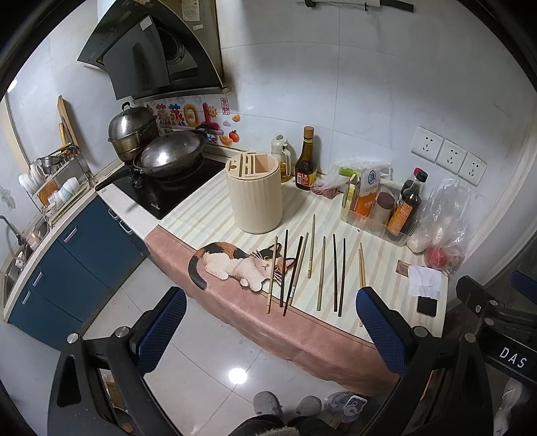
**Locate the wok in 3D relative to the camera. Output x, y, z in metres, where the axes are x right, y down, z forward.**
[-0.386, -0.284, 0.711]

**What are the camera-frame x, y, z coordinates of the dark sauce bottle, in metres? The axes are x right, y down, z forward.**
[0.124, -0.231, 0.682]

